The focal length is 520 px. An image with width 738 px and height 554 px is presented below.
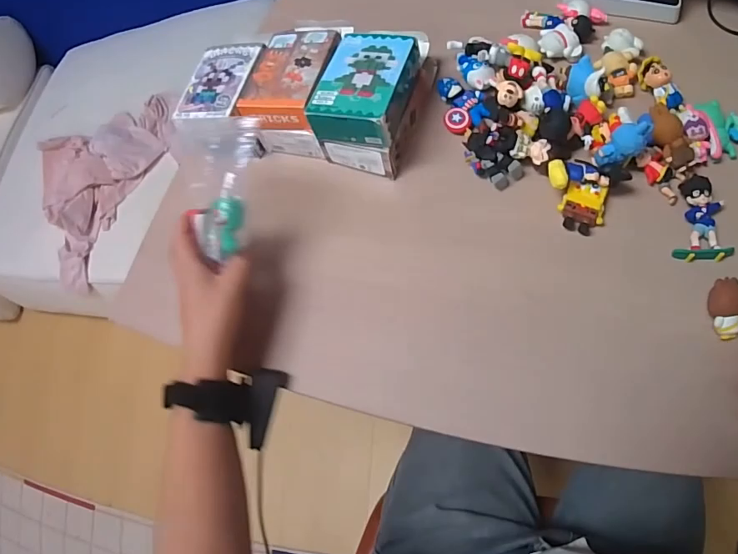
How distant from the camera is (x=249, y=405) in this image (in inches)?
16.76

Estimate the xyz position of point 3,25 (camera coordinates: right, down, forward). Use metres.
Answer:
(-1.296, -0.826, 1.289)

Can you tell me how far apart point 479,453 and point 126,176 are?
0.970 meters

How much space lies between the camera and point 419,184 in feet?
1.643

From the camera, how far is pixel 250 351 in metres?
0.471

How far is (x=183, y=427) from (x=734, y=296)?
469 millimetres

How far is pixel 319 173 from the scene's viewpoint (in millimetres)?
534

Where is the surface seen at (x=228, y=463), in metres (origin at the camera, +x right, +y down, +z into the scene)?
(-0.116, 0.157, 0.397)

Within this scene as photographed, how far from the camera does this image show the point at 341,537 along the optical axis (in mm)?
1029

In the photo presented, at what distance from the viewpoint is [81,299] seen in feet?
3.686

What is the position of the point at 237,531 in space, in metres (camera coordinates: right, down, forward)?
(-0.108, 0.211, 0.376)

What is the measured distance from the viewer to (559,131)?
1.456ft

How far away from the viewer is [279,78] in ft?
1.604

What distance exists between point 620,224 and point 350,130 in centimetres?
26.9

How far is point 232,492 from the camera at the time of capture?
15.39 inches
